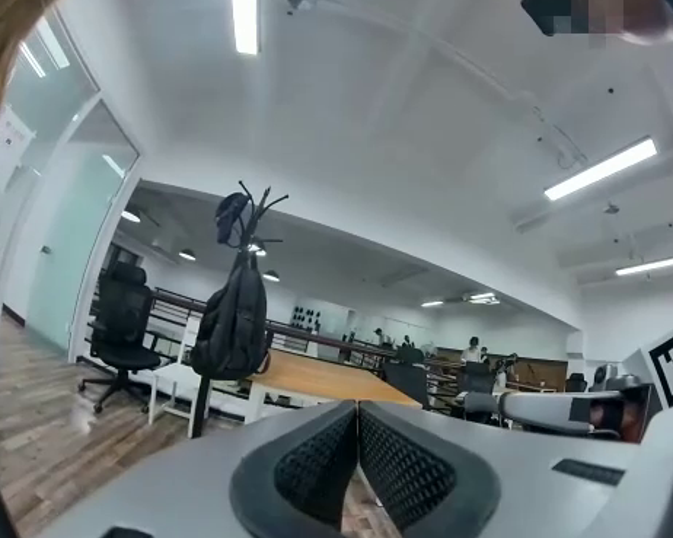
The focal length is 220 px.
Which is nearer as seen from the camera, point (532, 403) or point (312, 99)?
point (532, 403)

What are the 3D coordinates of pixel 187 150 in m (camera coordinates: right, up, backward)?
(-1.842, 1.473, -2.334)

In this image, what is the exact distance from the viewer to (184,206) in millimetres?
4681

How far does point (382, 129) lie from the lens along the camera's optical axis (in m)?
2.76

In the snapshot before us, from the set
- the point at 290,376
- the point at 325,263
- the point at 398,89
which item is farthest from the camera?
the point at 325,263

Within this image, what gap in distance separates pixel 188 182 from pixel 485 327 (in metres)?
7.16

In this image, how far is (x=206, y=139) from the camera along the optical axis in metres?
2.41

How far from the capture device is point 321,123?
8.947ft

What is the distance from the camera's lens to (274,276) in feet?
18.95

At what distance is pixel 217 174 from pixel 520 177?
407.1 centimetres

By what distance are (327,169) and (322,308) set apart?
407.5 cm

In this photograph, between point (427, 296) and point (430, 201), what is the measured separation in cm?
411.8

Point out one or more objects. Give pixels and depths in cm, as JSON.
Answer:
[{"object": "backpack", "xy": [232, 330], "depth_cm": 87.7}]

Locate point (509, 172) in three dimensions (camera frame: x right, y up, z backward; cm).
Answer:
(248.9, 149.5, -258.1)

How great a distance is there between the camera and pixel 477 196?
120.16 inches

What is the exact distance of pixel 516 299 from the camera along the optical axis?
2.78 metres

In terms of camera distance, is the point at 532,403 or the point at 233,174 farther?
the point at 233,174

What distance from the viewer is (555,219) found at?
266.1 centimetres
